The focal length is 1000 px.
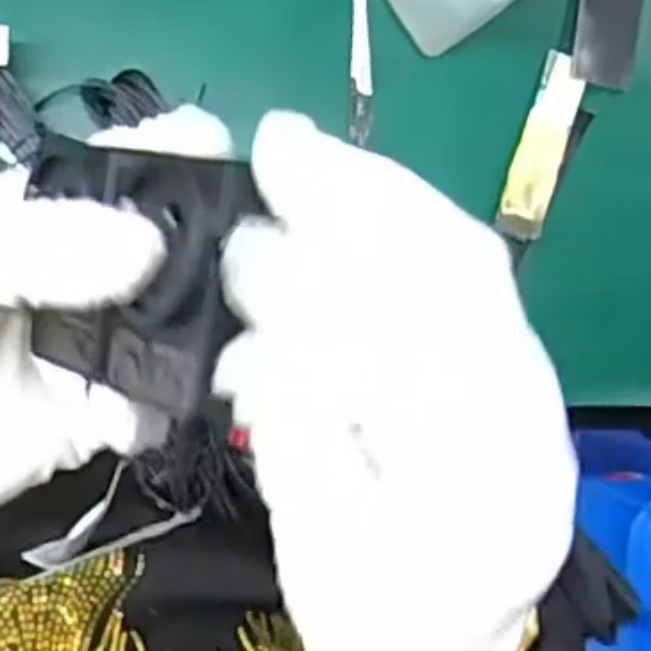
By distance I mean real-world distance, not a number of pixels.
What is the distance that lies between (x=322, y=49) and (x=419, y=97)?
0.182 feet

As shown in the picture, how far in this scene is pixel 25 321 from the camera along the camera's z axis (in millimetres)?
265

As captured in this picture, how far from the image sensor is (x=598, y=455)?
2.470 feet

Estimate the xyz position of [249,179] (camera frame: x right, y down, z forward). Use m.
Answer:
(-0.016, -0.031, 0.210)

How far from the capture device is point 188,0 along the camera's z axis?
506 millimetres

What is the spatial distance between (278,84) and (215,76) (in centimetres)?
3.2

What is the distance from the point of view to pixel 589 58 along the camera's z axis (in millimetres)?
528

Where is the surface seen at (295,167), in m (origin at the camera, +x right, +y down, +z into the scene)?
(-0.006, -0.033, 0.211)

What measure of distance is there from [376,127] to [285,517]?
1.061ft

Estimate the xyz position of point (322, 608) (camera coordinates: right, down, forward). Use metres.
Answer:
(-0.001, 0.068, 0.238)

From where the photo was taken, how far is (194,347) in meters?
0.21

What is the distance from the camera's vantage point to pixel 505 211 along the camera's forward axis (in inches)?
20.91

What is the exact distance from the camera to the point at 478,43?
0.52m

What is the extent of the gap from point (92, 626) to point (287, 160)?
0.14m

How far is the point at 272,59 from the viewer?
51.1cm

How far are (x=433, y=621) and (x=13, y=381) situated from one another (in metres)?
0.12

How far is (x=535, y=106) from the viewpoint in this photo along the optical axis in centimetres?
53.2

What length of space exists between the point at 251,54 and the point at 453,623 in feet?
1.16
